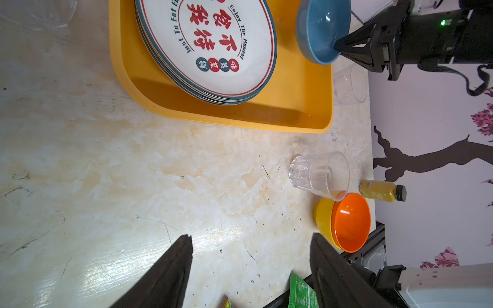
| pre-approach gripper alignment for the blue bowl at (324,16) (centimeters; count left and down as positive) | [-13.8, -14.3] |
| end effector tip to the top plate at (213,39) distance (centimeters) | 24.9 |
| TCP-closest the orange bowl at (351,216) or the yellow plastic bin at (293,105) | yellow plastic bin |
| the blue bowl at (324,16) approach depth from the fingertips (centimeters) | 30.2 |
